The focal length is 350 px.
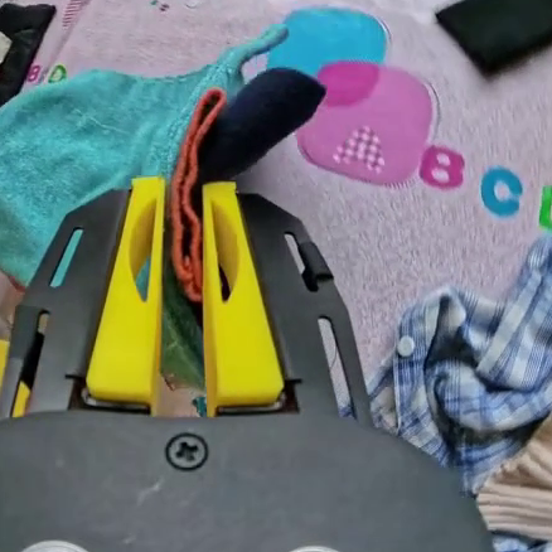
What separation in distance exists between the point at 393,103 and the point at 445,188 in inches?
3.30

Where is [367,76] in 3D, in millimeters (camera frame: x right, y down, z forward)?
(91, -170, 284)

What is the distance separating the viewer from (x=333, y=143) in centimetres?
29.2

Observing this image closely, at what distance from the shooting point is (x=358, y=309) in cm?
28.6

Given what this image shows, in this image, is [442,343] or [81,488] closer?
[81,488]

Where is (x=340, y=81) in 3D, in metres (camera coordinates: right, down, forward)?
(0.067, -0.170, 0.290)

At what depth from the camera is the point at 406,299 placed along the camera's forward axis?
276 millimetres

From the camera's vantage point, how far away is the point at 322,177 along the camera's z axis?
0.294 metres

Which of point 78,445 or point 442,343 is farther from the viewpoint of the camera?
point 442,343

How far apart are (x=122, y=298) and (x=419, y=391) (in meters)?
0.243

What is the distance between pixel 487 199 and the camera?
26.0 cm

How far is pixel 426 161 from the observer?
0.272 metres

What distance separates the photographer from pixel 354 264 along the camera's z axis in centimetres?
28.7

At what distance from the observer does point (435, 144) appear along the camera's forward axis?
0.270m

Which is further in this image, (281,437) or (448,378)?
(448,378)

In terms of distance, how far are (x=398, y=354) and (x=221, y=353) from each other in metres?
0.213

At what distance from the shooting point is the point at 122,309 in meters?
0.072

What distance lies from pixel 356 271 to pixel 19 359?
25.5 cm

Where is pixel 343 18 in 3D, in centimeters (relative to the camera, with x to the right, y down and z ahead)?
(8.2, -24.2, 28.9)

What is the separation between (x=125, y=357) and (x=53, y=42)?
610mm

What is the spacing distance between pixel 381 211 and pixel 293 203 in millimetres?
74
